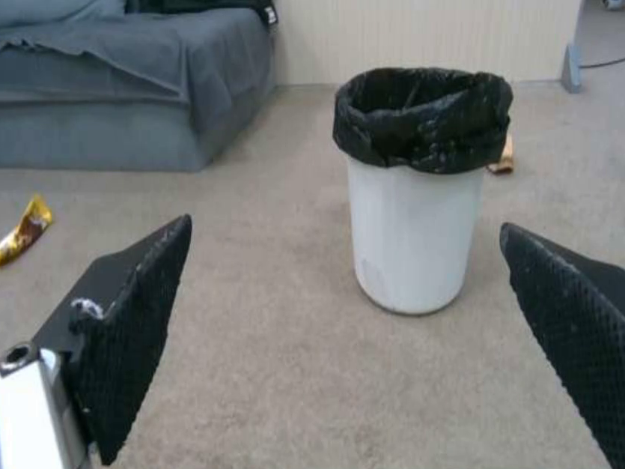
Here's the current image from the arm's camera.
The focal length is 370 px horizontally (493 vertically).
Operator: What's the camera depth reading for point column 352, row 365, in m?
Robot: Approx. 0.533 meters.
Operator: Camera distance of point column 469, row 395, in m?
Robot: Approx. 0.487 meters.
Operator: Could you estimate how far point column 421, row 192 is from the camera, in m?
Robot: Approx. 0.507 meters.
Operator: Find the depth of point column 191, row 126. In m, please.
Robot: Approx. 0.986 meters.
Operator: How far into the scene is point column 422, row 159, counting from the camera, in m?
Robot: Approx. 0.474 meters.
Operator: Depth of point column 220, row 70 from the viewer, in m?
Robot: Approx. 1.032 meters.
